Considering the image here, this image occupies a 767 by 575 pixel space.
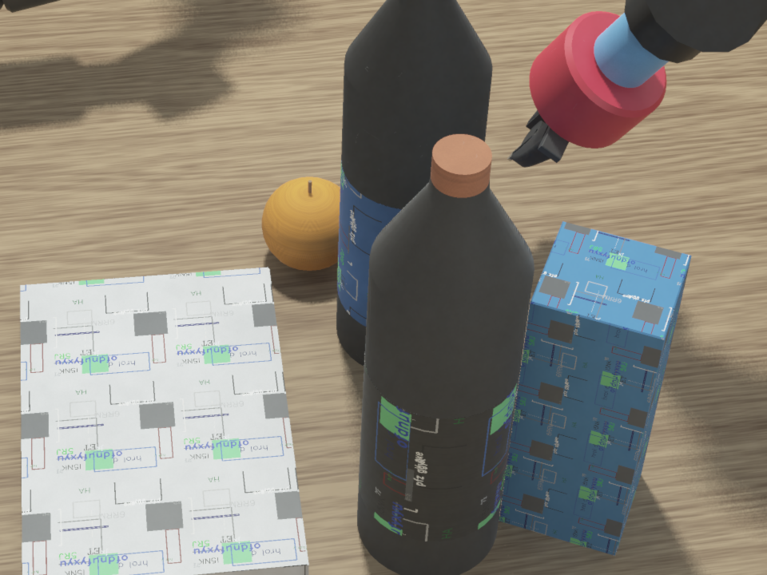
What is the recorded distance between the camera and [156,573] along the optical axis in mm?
1093

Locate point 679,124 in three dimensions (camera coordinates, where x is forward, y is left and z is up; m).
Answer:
(1.418, -0.227, 0.125)

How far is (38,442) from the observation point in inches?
45.51

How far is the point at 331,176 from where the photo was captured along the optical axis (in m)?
1.364

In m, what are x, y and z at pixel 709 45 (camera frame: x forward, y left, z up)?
(1.076, -0.190, 0.141)

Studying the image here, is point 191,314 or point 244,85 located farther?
point 244,85

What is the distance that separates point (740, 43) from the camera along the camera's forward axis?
1063 mm

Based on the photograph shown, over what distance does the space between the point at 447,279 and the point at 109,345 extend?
34.3 cm

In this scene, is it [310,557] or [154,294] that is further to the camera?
[154,294]

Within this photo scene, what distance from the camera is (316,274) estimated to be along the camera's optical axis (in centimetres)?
129.5

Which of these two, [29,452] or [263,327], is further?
[263,327]

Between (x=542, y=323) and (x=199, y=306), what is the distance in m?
0.307

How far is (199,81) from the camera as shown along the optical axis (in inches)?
56.36

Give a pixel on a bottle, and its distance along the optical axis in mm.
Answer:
[442, 368], 980 mm

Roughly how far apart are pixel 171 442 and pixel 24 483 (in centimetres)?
9.4

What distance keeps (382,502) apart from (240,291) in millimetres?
227

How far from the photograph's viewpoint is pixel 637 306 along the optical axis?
100.9 centimetres

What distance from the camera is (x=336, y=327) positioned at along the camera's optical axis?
4.124 ft
